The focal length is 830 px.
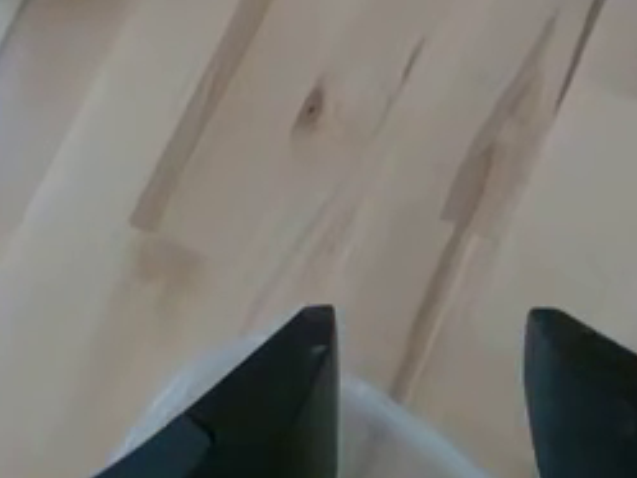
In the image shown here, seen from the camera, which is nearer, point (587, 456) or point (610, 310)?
point (587, 456)

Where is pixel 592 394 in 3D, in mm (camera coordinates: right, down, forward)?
(27, 15, 81)

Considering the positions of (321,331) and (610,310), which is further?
(610,310)

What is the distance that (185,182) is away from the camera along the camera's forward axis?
31.5cm

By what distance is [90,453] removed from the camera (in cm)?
30.1

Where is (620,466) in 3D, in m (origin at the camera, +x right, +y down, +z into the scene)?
(0.028, 0.021, 0.076)

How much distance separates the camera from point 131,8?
0.339 metres

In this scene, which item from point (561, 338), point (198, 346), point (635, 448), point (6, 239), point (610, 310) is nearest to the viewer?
point (635, 448)

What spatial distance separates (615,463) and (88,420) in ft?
0.840

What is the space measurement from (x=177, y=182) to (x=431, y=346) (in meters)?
0.114

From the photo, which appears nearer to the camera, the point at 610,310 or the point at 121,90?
the point at 610,310

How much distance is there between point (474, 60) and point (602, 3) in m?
0.049

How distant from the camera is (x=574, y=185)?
276 mm

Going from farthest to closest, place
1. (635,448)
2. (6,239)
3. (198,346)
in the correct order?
1. (6,239)
2. (198,346)
3. (635,448)

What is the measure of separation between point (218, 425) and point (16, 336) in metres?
0.268

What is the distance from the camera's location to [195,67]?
1.066 ft

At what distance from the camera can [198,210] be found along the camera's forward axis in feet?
1.020

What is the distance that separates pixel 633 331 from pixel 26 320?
0.716ft

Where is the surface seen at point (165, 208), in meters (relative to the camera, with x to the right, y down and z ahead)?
(-0.057, -0.012, 0.314)

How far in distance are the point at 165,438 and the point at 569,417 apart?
43 millimetres

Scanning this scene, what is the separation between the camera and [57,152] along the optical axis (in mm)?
333

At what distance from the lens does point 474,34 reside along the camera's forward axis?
29.7 cm

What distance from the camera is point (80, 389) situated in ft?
1.009
